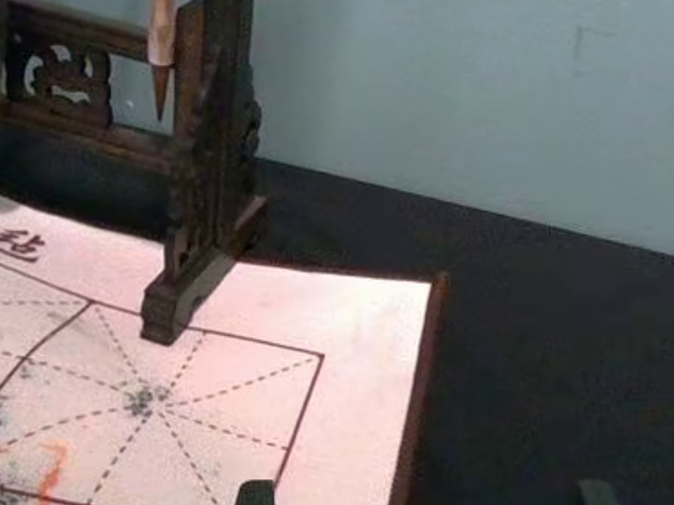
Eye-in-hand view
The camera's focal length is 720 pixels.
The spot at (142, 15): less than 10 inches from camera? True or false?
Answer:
False.
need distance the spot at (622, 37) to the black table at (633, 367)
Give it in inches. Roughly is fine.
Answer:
7 inches.
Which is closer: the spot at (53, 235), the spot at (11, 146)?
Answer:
The spot at (53, 235).
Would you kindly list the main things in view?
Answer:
Brush, dark carved stand, marked white mat, black table, wall
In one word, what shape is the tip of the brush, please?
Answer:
Pointed
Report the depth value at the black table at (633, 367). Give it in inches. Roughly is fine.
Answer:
12 inches.
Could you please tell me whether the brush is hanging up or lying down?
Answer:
The brush is hanging with its tip pointing down.
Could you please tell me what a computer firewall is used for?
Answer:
Blocking unwanted network traffic
